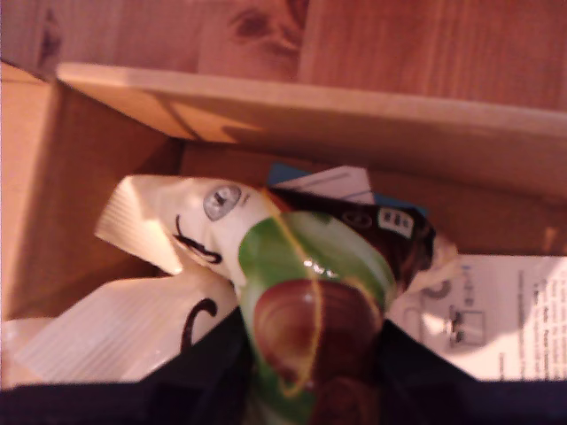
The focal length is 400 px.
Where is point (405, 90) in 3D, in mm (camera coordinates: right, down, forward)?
(43, -47, 149)

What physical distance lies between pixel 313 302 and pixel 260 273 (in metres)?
0.015

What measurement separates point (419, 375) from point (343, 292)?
0.022 metres

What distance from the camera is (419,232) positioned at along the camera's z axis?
0.363 ft

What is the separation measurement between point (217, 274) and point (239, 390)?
1.37 inches

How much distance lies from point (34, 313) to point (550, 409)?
0.131 m

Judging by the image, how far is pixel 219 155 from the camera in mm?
168

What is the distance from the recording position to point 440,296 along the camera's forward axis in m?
0.137

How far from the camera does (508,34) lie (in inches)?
5.47

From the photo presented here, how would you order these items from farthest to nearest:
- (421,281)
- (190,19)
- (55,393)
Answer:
(190,19), (421,281), (55,393)

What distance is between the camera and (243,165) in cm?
16.5

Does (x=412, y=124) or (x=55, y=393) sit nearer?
(x=55, y=393)

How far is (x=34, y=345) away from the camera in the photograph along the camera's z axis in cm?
10.6

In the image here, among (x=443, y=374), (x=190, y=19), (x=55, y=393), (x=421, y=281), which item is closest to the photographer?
(x=55, y=393)

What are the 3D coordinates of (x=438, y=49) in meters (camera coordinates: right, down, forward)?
(0.054, -0.061, 0.146)

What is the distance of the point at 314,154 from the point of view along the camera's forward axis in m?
0.146

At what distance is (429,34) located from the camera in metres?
0.147

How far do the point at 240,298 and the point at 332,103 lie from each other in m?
0.051

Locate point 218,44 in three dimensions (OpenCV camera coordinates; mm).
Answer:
(-30, -74, 172)

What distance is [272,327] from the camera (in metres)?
0.081

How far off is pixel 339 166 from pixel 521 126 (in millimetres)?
75

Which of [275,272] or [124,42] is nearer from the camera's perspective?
[275,272]

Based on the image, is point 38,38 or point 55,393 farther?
point 38,38
